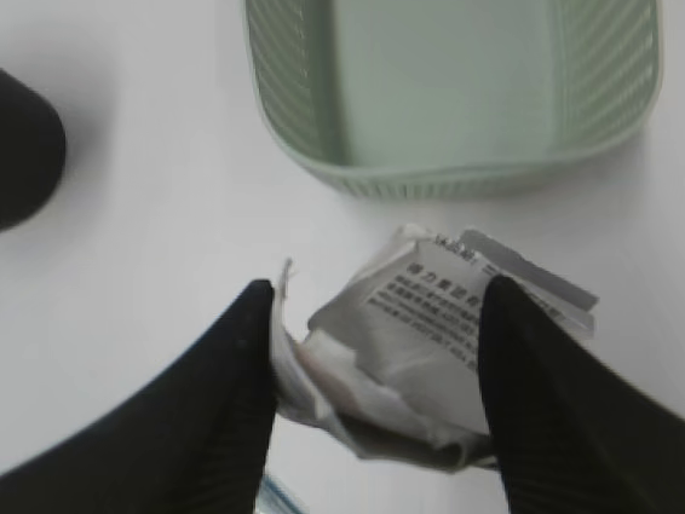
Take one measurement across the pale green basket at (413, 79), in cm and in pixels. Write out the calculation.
True size: about 14.9 cm
Edge pixels: (253, 65), (662, 65)
Size in pixels = 662 - 253 = 409 px
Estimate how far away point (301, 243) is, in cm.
28.7
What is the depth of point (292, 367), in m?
0.112
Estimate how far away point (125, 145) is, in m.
0.298
